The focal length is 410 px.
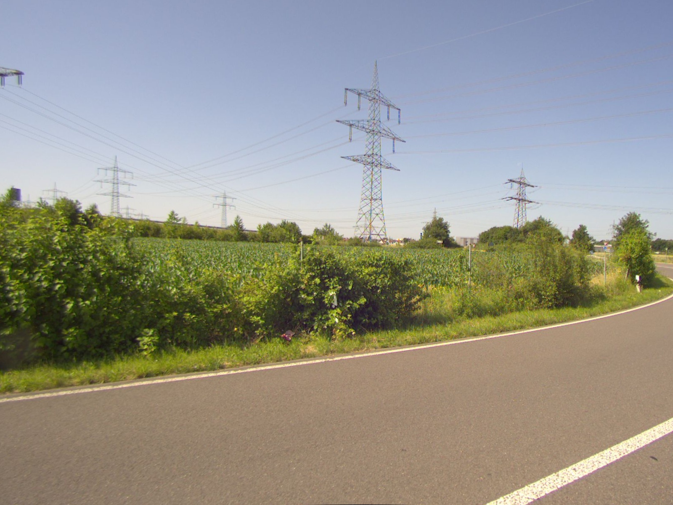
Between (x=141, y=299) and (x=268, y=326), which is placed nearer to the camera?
(x=141, y=299)

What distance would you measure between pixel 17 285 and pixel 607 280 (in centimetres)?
2120

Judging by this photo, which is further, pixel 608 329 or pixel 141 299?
pixel 608 329

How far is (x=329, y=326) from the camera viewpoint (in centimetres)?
813

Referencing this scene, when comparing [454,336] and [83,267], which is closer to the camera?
[83,267]

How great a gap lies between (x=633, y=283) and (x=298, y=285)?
1805 centimetres

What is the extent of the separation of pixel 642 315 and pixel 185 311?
1198cm

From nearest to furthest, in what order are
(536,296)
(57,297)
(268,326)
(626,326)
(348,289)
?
(57,297) < (268,326) < (348,289) < (626,326) < (536,296)

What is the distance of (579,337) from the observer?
314 inches

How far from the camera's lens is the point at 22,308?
20.4 feet

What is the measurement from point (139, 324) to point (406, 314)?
5.79 m

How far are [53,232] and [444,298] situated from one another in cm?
838

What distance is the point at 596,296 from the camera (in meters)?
14.8

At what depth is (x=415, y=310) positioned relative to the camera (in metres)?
10.3

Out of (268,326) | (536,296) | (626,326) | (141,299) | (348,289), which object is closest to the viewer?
(141,299)

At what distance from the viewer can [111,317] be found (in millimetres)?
6877

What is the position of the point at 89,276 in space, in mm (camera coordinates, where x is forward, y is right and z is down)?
(6663, -3791, 362)

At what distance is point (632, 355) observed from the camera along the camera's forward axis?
6.38 meters

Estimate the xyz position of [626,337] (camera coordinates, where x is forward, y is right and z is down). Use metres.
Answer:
(7.99, 5.87, 1.65)

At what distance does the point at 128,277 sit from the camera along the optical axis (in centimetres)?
720

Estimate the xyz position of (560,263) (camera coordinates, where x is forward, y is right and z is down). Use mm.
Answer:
(12790, 7161, 336)

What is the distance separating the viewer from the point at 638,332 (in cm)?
851

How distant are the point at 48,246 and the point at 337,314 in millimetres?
4733
